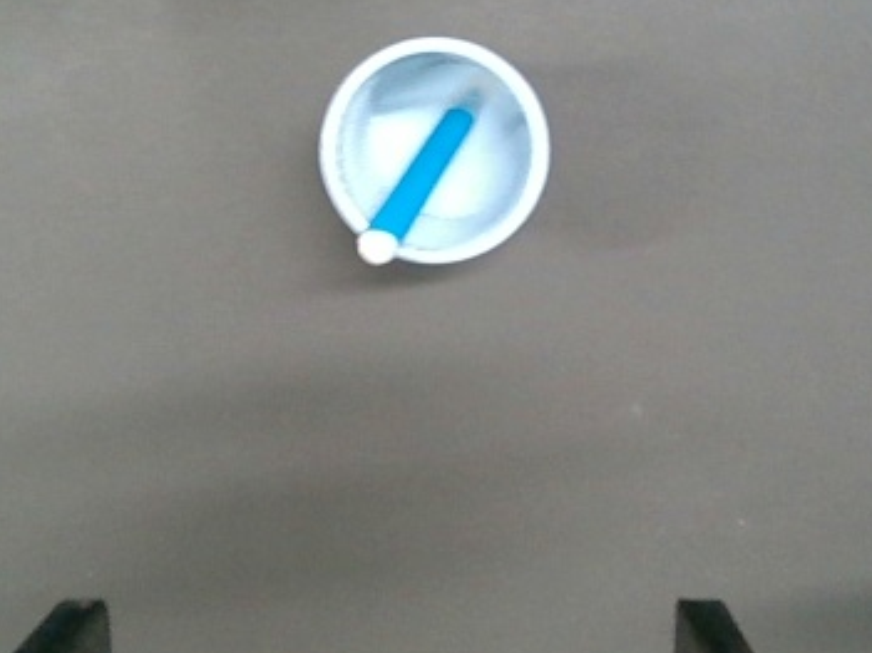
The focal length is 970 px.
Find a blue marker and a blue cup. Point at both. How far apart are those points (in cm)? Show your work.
Blue marker: at (418, 184), depth ≈ 43.9 cm
Blue cup: at (503, 157), depth ≈ 47.5 cm
Gap across the image ≈ 4.5 cm
Depth gap = 47.5 − 43.9 = 3.6 cm
Distance = √(gap across the image² + depth gap²) = √(4.5² + 3.6²) = 5.8 cm
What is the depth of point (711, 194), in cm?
48.7
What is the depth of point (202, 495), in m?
0.54
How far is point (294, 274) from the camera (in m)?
0.51
